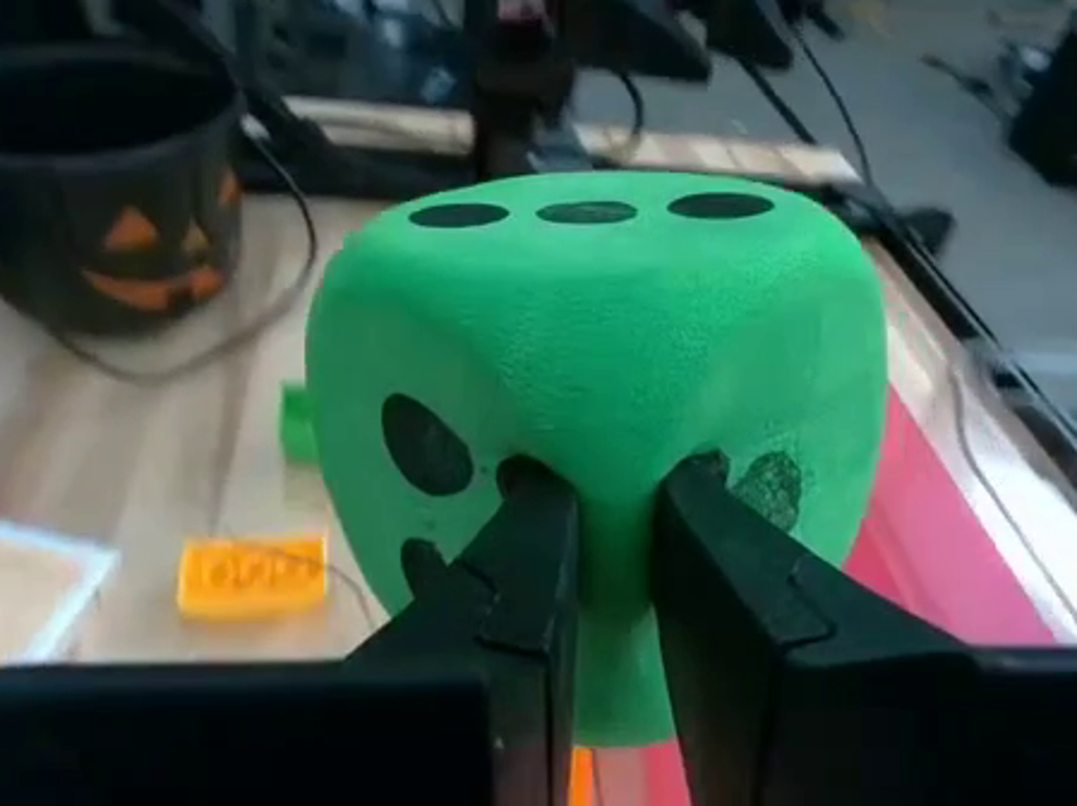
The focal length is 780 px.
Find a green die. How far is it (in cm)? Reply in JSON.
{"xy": [610, 325], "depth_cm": 9.5}
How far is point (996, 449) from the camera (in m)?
0.529
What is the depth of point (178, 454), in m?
0.421
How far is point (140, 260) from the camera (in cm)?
43.0
